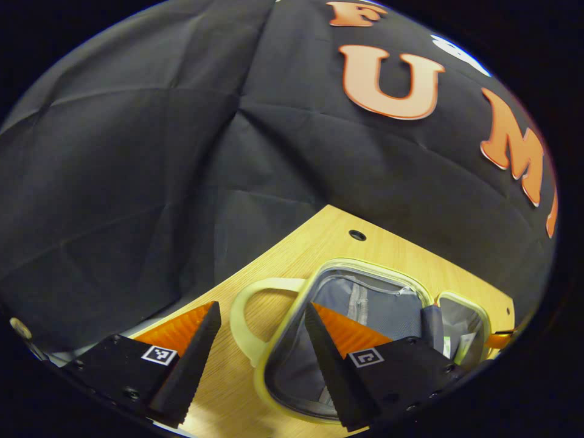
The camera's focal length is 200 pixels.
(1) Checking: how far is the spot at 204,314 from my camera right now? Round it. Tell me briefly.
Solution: The camera sees the spot at 204,314 at a depth of 10 cm.
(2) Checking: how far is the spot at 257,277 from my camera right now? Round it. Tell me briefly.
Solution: The camera sees the spot at 257,277 at a depth of 30 cm.
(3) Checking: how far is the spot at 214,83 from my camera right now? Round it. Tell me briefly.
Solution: The camera sees the spot at 214,83 at a depth of 47 cm.
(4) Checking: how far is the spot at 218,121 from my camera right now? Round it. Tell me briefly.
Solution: The camera sees the spot at 218,121 at a depth of 58 cm.
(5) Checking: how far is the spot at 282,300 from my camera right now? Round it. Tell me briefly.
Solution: The camera sees the spot at 282,300 at a depth of 26 cm.
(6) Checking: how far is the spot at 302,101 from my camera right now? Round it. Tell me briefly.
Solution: The camera sees the spot at 302,101 at a depth of 55 cm.
